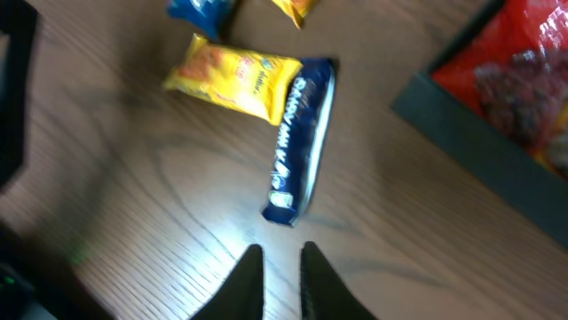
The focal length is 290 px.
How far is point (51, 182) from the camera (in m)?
0.29
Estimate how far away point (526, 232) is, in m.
0.23
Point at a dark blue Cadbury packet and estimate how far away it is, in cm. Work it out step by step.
Location: (312, 85)
Endpoints: (282, 223), (319, 58)
Span in pixels = sqrt((319 - 282)**2 + (223 - 58)**2) = 169 px
True span ~ 14.5 cm
Depth = focal length * true span / span in pixels = 290 * 14.5 / 169 = 24.9 cm
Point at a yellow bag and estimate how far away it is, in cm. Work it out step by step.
Location: (240, 79)
Endpoints: (184, 58), (286, 92)
Span in pixels = sqrt((286 - 184)**2 + (92 - 58)**2) = 108 px
True span ~ 9.7 cm
Depth = focal length * true span / span in pixels = 290 * 9.7 / 108 = 26.0 cm
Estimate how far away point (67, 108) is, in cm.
30.3
